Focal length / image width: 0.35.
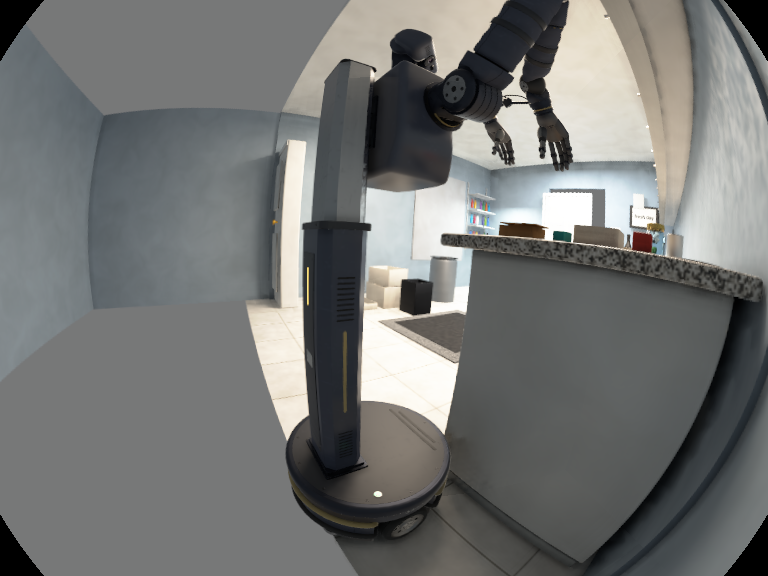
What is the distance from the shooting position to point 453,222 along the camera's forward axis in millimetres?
5036

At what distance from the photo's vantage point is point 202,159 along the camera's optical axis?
2680 millimetres

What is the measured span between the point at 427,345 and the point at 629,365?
1.899 metres

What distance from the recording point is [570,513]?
0.424 m

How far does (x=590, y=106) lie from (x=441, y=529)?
3.812 meters

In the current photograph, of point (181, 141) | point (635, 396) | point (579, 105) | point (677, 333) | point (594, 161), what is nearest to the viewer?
point (677, 333)

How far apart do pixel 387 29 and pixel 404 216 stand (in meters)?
3.127

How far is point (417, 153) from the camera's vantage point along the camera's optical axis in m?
0.503

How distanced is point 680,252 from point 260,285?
3980 millimetres

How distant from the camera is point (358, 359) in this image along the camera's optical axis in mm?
587

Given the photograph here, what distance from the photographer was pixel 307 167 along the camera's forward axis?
344.3 centimetres

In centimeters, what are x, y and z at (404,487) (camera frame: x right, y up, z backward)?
(5.5, -53.6, -58.2)

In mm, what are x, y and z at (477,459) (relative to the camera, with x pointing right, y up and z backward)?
(317, -581, -745)

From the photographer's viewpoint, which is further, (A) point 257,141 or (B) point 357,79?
(A) point 257,141

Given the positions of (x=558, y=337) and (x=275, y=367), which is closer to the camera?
(x=558, y=337)

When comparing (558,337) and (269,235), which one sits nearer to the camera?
(558,337)

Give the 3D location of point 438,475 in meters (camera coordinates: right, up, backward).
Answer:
(0.155, -0.534, -0.626)

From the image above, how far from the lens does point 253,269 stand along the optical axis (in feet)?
11.064

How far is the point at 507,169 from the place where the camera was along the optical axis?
5.055m

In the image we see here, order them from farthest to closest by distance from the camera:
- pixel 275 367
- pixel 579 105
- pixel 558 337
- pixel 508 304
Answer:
pixel 579 105, pixel 275 367, pixel 508 304, pixel 558 337

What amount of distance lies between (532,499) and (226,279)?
3.764 metres

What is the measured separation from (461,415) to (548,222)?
477.0cm

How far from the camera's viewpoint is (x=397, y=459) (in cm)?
69.3
